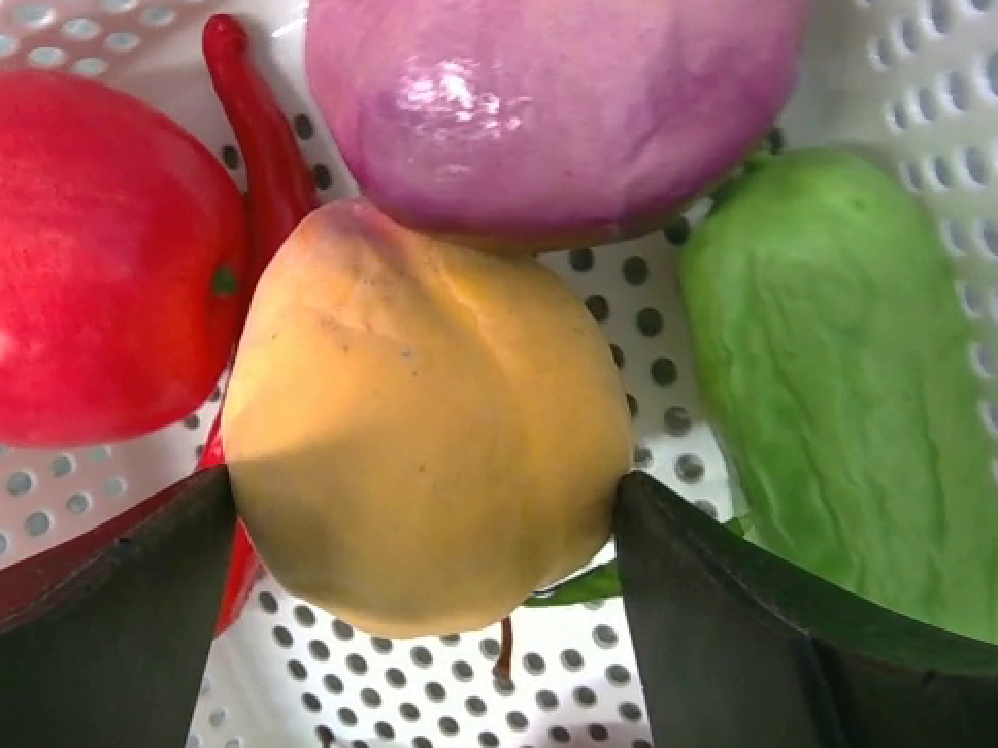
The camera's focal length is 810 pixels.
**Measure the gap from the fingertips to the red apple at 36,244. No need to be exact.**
8 centimeters

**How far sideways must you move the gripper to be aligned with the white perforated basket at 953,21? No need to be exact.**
right by 8 centimeters

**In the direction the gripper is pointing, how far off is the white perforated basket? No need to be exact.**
4 centimeters

